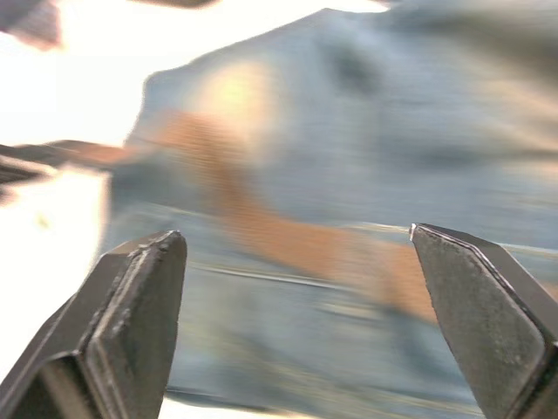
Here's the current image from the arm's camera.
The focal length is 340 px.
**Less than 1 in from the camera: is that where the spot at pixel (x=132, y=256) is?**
No.

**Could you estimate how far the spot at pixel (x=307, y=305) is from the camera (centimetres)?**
Around 19.1 cm.

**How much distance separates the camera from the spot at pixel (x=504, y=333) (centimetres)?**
Around 6.5 cm.

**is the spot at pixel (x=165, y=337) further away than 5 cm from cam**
Yes.

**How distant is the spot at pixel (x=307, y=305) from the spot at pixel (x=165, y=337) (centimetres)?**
Around 12.3 cm.

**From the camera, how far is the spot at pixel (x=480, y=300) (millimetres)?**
Around 71 mm.

